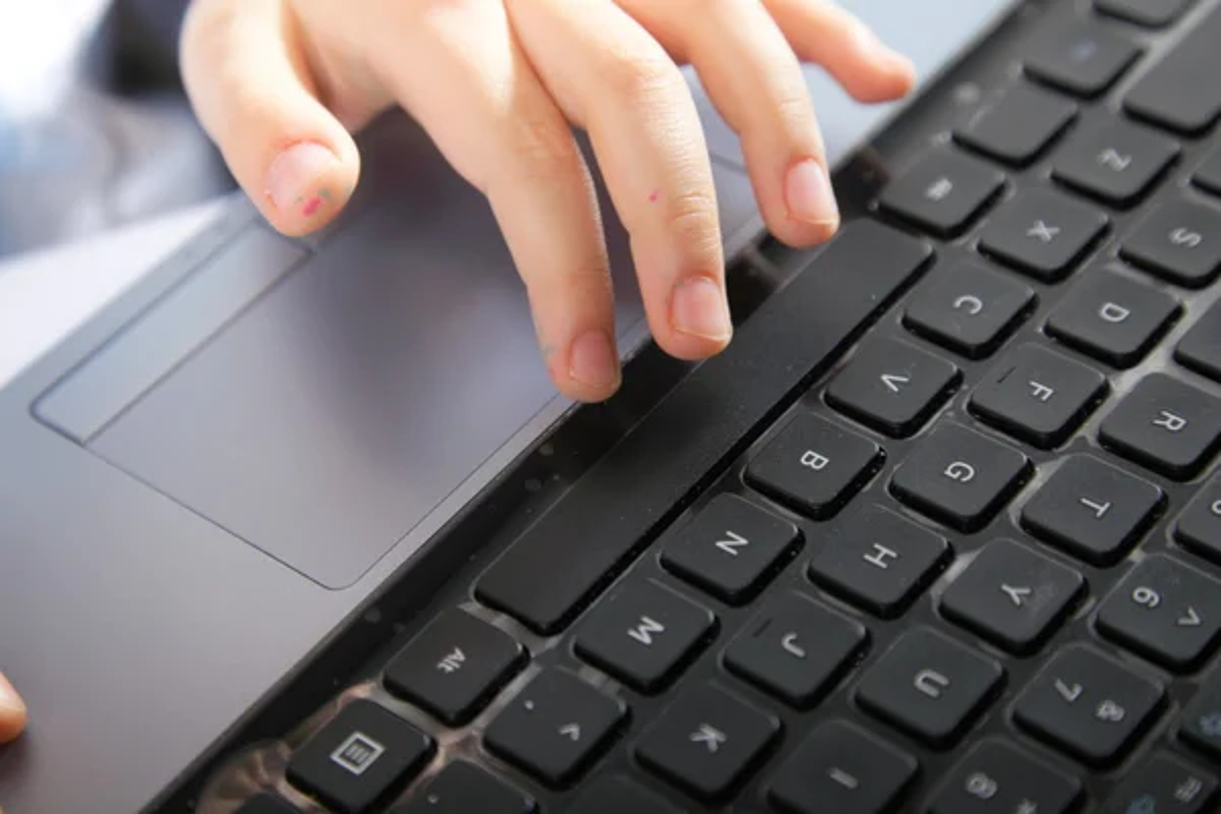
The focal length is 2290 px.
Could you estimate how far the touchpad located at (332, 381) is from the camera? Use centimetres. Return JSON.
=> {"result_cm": 37.5}
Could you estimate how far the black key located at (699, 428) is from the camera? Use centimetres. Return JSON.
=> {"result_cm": 35.8}
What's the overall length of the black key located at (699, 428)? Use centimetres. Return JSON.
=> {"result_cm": 8.6}
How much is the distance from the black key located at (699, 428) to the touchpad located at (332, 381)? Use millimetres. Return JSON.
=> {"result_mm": 62}
